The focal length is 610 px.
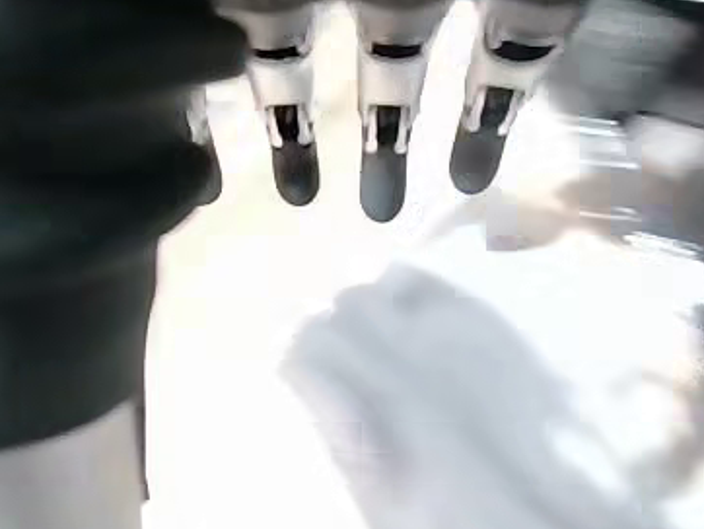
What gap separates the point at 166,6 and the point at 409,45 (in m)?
0.094

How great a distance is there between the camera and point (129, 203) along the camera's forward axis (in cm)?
6.0

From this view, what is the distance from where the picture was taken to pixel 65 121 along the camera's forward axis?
2.14 inches

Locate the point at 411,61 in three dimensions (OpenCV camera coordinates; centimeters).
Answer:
(1.3, -4.6, 15.2)

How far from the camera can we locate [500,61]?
0.432 ft

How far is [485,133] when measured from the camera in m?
0.160

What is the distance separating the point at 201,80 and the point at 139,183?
0.040 ft

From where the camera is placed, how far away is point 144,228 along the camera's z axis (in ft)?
0.204

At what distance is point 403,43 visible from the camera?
142 millimetres

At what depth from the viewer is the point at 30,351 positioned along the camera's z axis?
0.059 m

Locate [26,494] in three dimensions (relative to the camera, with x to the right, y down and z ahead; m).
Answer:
(-0.037, 0.026, 0.064)

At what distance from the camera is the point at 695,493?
198mm

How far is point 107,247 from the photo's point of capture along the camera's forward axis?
59mm

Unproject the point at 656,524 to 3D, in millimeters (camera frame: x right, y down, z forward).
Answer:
(97, 83, 195)
